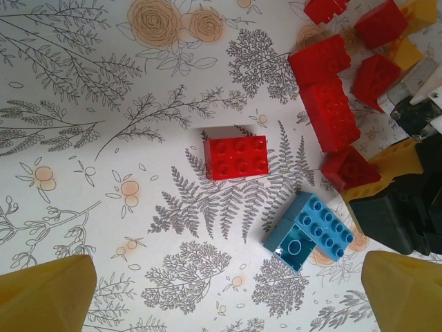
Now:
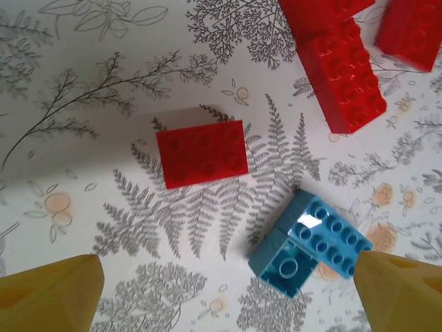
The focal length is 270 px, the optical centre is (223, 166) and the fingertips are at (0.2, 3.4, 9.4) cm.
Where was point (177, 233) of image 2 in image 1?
[212, 218]
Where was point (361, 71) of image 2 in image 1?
[343, 109]
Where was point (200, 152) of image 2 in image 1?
[238, 155]
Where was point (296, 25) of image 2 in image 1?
[300, 76]
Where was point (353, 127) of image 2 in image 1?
[338, 147]
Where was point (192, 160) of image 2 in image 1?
[232, 160]
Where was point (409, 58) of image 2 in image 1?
[374, 103]
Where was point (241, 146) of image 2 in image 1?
[265, 154]
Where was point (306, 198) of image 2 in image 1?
[307, 195]
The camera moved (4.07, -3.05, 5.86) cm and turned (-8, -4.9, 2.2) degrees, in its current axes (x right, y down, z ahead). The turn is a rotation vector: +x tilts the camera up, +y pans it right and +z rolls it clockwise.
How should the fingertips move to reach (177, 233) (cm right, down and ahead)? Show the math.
Match in image 1: (212, 218)
Lens distortion: small
With the camera's turn undone = (212, 218) rotated by (8, 4.9, -2.2) degrees = (236, 180)
Disparity in x = 236 − 177 = 59 px
Pixels from centre = 236 − 223 = 13 px
Depth = (focal length × move right − pixels from centre × move ahead) ÷ disparity = (270 × 4.07 − 13 × 5.86) ÷ 59 = (1098.9 − 76.18) ÷ 59 = 1022.72 ÷ 59 = 17.3 cm
Right of the camera = (x − centre x) × depth ÷ focal length = (177 − 223) × 17.3 ÷ 270 = -2.9 cm
Down from the camera = (y − centre y) × depth ÷ focal length = (233 − 166) × 17.3 ÷ 270 = 4.3 cm
Offset = (right, down, depth) − fingertips = (-2.9, 4.3, 17.3) − (0.2, 3.4, 9.4) = (-3.1, 0.9, 7.9) cm
Between the fingers? no
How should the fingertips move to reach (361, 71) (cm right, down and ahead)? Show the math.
Match in image 1: (343, 109)
Lens distortion: small, but the point shifts too little to triangulate reliably
Estimated depth ≈ 16.5 cm
Right of the camera = (x − centre x) × depth ÷ focal length = (361 − 223) × 16.5 ÷ 270 = 8.4 cm
Down from the camera = (y − centre y) × depth ÷ focal length = (71 − 166) × 16.5 ÷ 270 = -5.8 cm
Offset = (right, down, depth) − fingertips = (8.4, -5.8, 16.5) − (0.2, 3.4, 9.4) = (8.2, -9.2, 7.1) cm
Between the fingers? no
